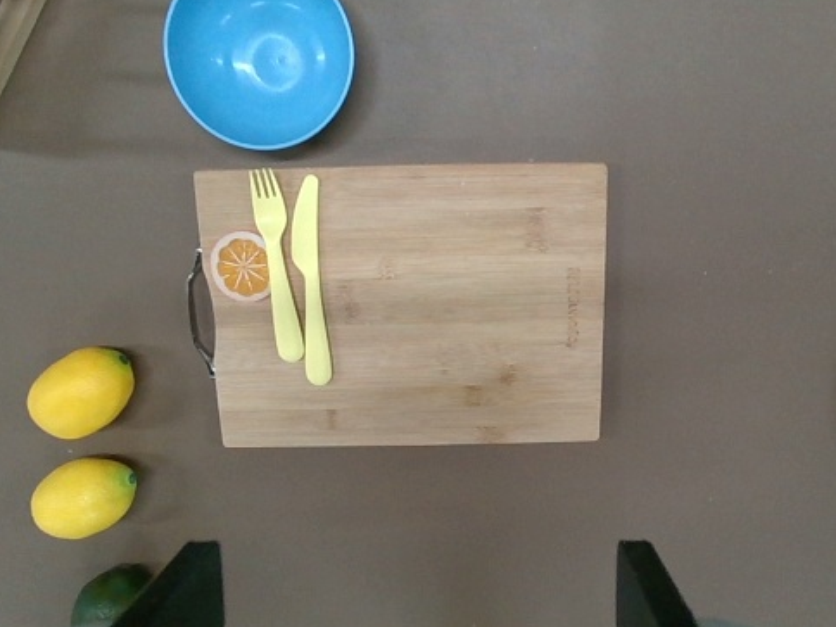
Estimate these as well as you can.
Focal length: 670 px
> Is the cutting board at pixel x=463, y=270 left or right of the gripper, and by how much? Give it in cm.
right 1.0 centimeters
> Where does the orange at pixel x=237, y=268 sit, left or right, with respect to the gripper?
left
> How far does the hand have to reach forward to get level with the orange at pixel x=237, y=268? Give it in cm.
approx. 38.2 centimeters
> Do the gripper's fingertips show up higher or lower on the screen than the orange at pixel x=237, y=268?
lower
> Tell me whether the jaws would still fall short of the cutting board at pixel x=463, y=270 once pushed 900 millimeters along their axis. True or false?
false
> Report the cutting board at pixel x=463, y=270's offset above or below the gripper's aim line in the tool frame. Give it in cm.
up 5.5 centimeters
